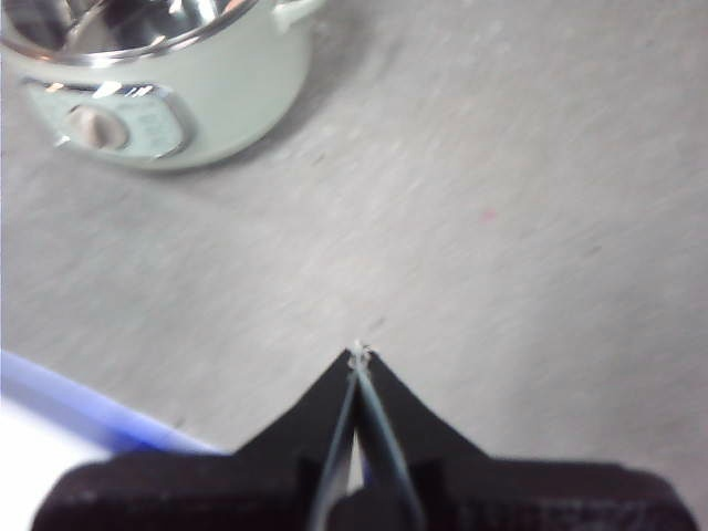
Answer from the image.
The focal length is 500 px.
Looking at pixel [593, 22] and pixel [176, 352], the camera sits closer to pixel [176, 352].
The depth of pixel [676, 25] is 50.7cm.
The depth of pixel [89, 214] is 43.2cm.
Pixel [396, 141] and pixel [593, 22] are 25.0cm apart.
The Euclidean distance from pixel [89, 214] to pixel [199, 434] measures 21.8cm.
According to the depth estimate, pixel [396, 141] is 45.8cm from the camera.
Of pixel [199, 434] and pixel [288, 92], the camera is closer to pixel [199, 434].
